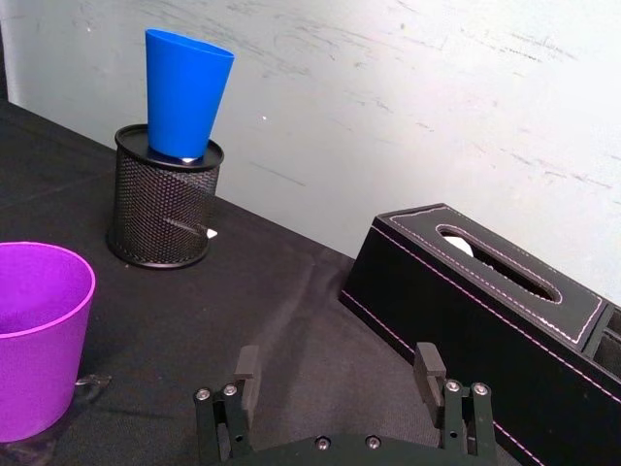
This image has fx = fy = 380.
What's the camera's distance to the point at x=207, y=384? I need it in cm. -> Maybe 24.7 cm.
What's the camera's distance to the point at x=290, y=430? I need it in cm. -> Maybe 23.8 cm.
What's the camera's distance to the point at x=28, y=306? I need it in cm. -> Maybe 20.1 cm.
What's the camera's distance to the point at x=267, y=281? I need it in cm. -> Maybe 36.0 cm.
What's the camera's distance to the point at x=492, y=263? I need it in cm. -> Maybe 34.1 cm.
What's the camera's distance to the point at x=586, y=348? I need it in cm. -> Maybe 24.5 cm.
